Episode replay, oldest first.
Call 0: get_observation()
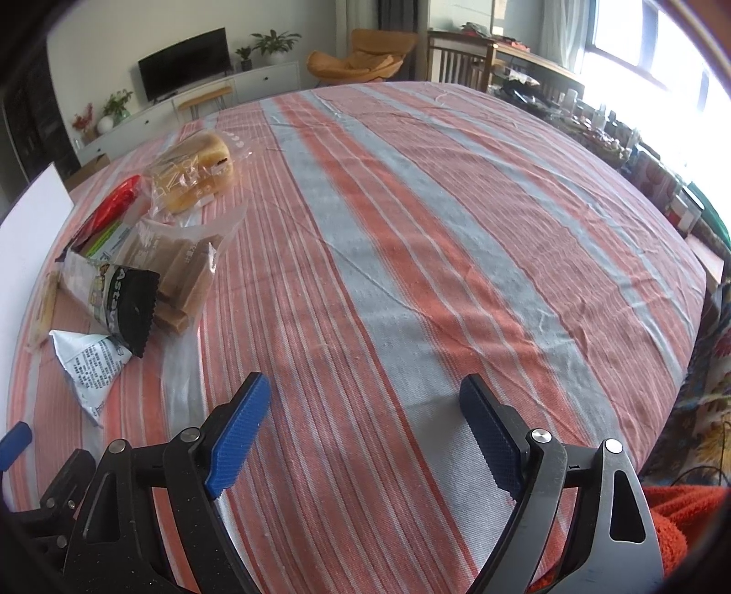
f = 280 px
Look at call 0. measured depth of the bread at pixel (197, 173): 18 centimeters
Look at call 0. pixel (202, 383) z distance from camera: 12 centimeters
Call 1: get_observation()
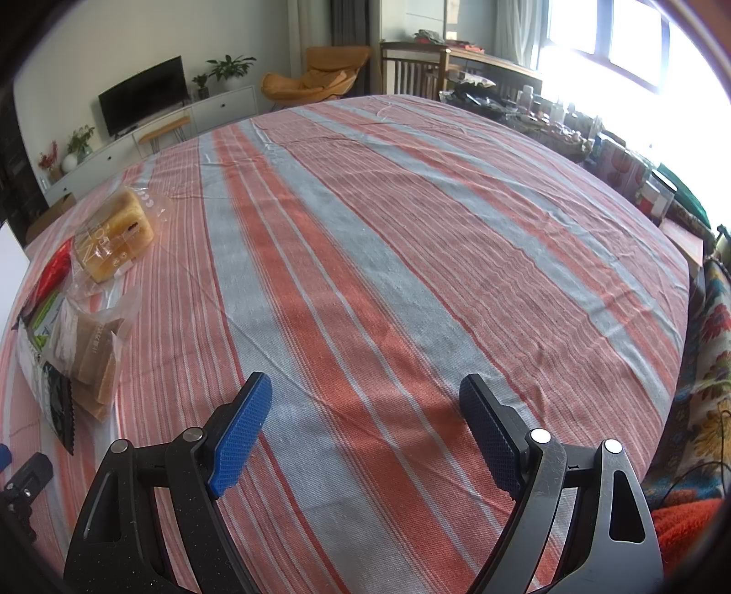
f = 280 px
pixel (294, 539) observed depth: 8 centimeters
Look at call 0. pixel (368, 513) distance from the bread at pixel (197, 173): 24 centimeters
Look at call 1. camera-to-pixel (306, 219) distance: 20 centimeters
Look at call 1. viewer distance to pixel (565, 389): 11 centimeters
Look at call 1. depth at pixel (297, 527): 8 centimeters
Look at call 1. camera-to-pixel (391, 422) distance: 11 centimeters
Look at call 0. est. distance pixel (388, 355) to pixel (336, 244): 8 centimeters
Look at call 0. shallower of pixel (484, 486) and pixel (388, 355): Pixel (484, 486)
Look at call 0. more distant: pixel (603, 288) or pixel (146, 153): Pixel (146, 153)
